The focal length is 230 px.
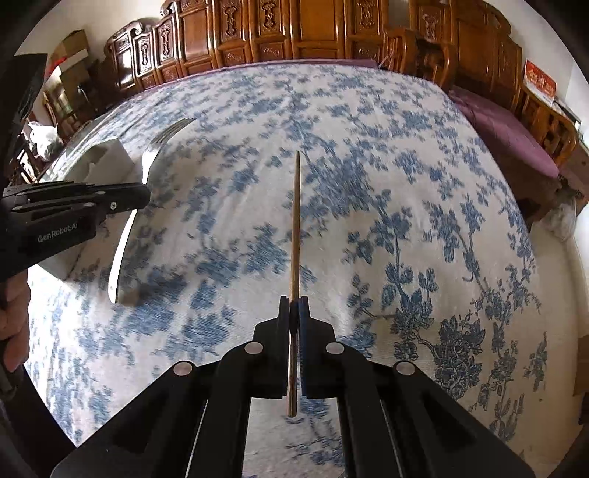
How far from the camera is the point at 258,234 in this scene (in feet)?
0.58

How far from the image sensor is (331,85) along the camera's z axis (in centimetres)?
33.6

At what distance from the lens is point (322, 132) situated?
245 millimetres

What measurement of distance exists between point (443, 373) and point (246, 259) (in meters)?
0.17

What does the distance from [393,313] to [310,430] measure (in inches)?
3.65

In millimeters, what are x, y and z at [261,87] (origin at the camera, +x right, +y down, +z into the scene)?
(-63, -314, 358)

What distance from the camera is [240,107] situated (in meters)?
0.31

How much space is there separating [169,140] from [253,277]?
0.28m

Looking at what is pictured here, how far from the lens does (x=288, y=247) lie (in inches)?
6.63

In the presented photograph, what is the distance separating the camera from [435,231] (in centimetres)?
16.4

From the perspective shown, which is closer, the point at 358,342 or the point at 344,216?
the point at 358,342

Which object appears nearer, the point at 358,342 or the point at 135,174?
the point at 358,342

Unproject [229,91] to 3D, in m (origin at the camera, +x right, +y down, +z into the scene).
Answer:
(-0.130, -0.320, 0.367)

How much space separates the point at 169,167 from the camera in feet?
0.80

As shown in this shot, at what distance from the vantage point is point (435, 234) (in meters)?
0.16

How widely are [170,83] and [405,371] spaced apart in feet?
5.23

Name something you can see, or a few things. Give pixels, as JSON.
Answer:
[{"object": "bench", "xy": [500, 132]}, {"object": "wooden chopstick", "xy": [294, 220]}]

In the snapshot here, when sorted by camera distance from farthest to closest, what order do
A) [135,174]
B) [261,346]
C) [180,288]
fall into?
[135,174] → [180,288] → [261,346]
